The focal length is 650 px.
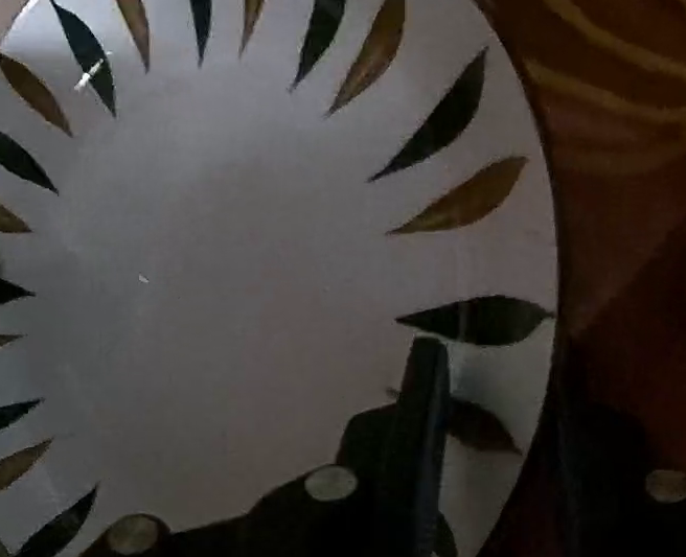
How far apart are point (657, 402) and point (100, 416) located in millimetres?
150

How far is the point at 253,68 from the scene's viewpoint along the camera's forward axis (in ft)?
0.53

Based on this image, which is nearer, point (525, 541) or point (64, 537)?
point (525, 541)

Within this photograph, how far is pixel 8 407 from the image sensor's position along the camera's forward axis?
0.607 ft

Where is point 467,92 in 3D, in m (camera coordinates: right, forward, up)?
(0.024, 0.121, 0.037)

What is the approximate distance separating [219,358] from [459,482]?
7.4 cm

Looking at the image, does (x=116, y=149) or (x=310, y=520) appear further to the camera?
(x=116, y=149)

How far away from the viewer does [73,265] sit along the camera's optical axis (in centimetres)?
18.8

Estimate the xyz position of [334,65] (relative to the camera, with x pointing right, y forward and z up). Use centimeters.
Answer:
(-0.3, 14.9, 5.1)

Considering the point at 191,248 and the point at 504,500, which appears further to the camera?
the point at 191,248

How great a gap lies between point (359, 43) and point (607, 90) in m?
0.06

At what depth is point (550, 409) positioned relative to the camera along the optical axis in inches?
3.96

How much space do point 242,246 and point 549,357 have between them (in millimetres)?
87

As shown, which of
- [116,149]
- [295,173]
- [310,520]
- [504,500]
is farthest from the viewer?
[116,149]

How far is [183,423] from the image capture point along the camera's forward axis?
6.52 inches

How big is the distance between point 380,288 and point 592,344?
0.157ft

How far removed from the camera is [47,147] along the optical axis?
0.623ft

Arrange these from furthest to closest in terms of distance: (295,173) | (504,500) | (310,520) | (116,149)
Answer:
(116,149), (295,173), (504,500), (310,520)

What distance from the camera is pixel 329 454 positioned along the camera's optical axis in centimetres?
14.5

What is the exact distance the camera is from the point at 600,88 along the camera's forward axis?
0.430ft

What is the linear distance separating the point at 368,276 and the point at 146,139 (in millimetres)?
82

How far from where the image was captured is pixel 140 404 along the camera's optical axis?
0.17 meters

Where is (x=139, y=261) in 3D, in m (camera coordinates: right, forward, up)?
(-0.058, 0.177, 0.004)
